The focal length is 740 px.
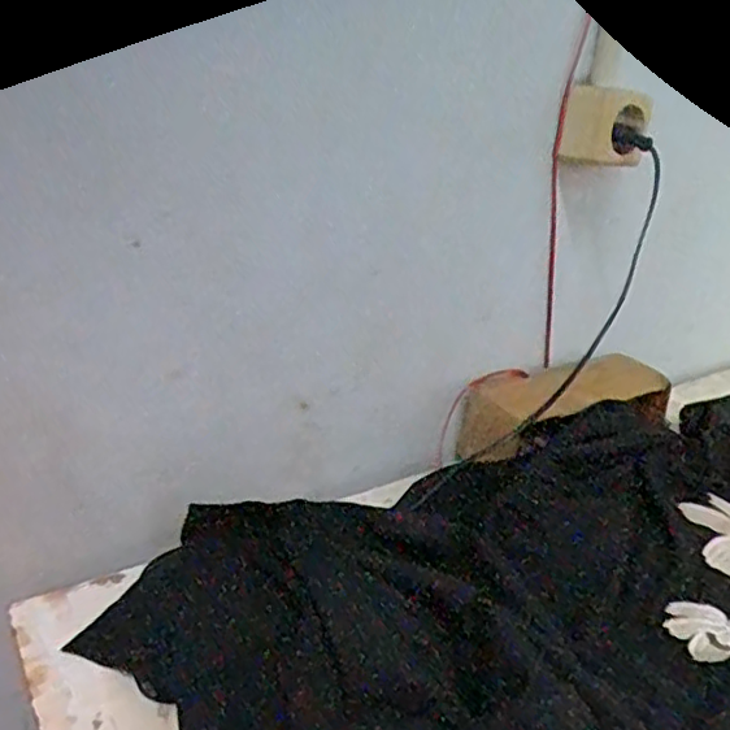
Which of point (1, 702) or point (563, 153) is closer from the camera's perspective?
point (1, 702)

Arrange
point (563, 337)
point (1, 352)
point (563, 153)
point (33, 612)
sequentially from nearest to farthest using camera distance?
1. point (1, 352)
2. point (33, 612)
3. point (563, 153)
4. point (563, 337)

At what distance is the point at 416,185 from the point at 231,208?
18.2 centimetres

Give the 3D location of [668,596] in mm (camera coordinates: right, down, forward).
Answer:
(189, 144, 459)

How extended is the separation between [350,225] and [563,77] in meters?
0.219

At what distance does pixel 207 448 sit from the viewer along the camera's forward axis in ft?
1.827

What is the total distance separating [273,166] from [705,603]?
37.4 cm

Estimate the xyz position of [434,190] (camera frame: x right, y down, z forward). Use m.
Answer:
(0.053, -0.133, 0.559)

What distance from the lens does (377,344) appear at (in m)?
0.586

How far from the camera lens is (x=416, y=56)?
19.83 inches

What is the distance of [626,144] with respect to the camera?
59.0 centimetres

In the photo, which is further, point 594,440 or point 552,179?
point 552,179

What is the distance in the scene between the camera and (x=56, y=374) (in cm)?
41.9

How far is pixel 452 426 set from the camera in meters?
0.641

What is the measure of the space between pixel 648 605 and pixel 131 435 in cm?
35.5

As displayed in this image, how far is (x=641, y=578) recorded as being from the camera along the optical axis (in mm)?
465

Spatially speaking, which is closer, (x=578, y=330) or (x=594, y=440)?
(x=594, y=440)

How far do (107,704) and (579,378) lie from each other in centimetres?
41.1

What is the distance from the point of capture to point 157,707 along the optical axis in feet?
1.382

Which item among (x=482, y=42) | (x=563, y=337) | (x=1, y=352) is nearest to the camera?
(x=1, y=352)

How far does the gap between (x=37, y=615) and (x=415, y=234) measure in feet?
1.226

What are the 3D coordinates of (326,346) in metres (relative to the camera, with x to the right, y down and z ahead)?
(-0.029, -0.014, 0.556)

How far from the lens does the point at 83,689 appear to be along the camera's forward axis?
431 mm
